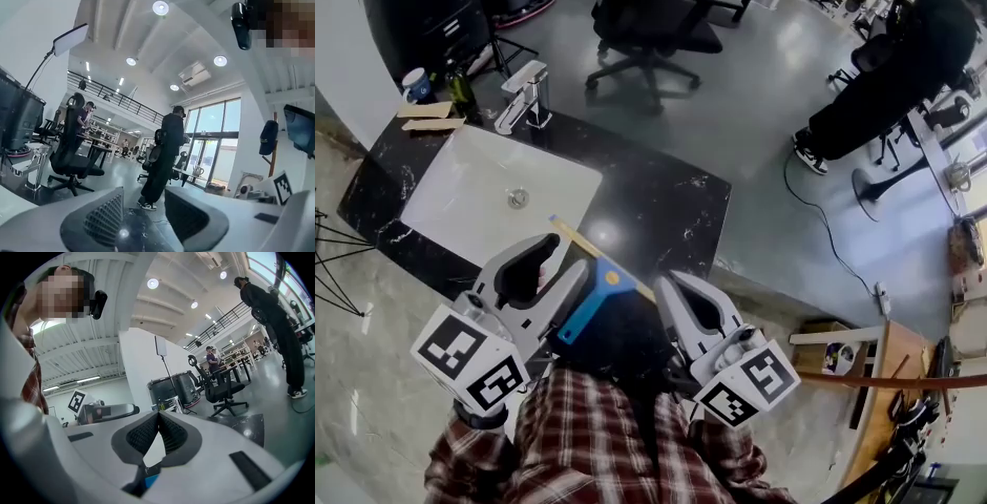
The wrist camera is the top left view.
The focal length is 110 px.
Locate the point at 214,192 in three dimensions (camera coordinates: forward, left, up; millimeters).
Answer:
(3109, -2017, -2240)

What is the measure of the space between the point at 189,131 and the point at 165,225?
18.020 feet

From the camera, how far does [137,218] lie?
13.98 inches

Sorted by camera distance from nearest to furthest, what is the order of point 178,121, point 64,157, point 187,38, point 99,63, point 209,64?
point 64,157, point 178,121, point 187,38, point 209,64, point 99,63

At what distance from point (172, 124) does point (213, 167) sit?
3698mm

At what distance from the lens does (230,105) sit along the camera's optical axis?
15.267ft

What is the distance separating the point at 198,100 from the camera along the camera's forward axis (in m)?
6.001

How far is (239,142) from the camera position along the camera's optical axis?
11.418ft

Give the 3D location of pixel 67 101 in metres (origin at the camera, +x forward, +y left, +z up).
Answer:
(0.880, 0.917, 0.268)

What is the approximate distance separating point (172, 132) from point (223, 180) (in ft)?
11.779

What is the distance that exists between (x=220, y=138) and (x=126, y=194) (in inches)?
174.12

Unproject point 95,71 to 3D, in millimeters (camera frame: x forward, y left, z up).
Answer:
(6454, 4227, 3911)

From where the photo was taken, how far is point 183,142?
5.527ft

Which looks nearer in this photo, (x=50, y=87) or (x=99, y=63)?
(x=50, y=87)

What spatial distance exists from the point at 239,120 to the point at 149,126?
182.88 inches

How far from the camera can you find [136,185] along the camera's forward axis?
2416 millimetres

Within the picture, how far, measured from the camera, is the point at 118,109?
5771 mm

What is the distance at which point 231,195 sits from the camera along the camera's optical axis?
105.85 inches

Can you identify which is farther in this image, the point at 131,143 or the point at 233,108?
the point at 131,143

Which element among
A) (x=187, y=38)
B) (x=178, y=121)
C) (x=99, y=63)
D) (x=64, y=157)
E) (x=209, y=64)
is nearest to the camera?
(x=64, y=157)

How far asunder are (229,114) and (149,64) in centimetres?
524.1

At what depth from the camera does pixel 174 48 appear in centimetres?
464.0

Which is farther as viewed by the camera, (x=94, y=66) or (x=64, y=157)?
(x=94, y=66)
